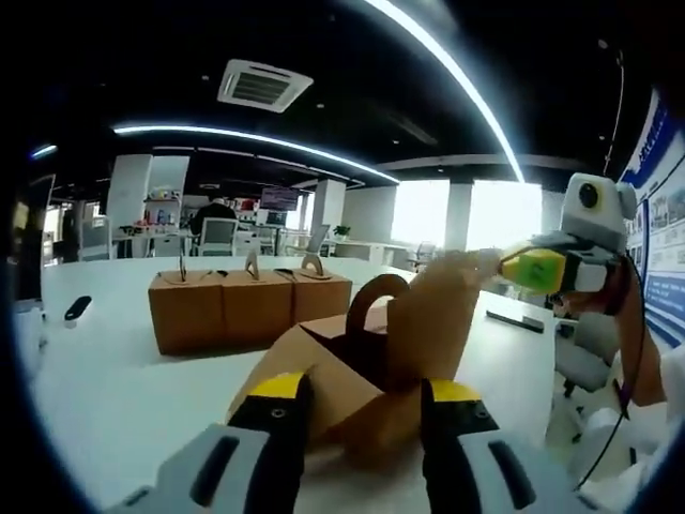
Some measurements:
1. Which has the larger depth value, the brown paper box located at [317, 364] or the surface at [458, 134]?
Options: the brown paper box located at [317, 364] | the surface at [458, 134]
the surface at [458, 134]
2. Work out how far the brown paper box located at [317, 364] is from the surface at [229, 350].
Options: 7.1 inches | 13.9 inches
7.1 inches
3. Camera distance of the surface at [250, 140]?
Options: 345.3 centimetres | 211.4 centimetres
345.3 centimetres
